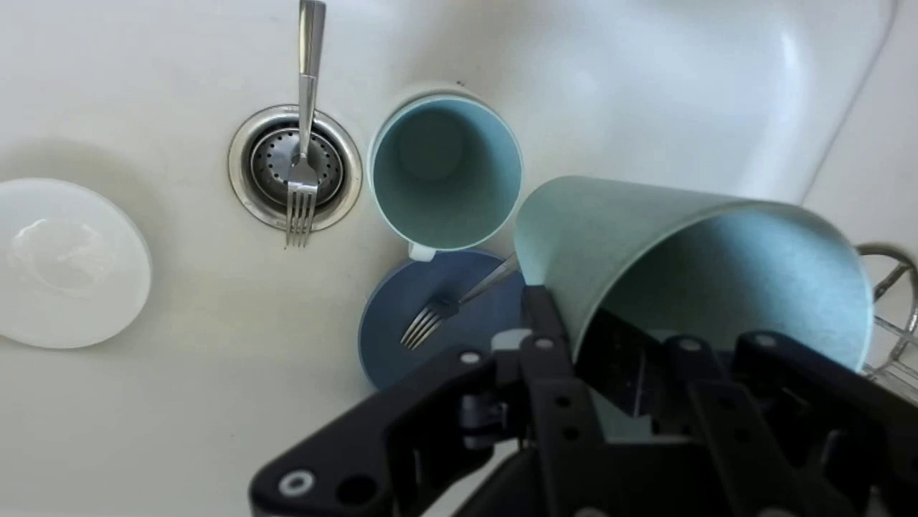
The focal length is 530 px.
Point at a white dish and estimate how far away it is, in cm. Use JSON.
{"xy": [67, 266], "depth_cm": 43.5}
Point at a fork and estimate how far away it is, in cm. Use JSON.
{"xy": [306, 136], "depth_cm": 45.1}
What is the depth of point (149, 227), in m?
0.458
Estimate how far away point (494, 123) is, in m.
0.295
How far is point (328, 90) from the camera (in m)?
0.443
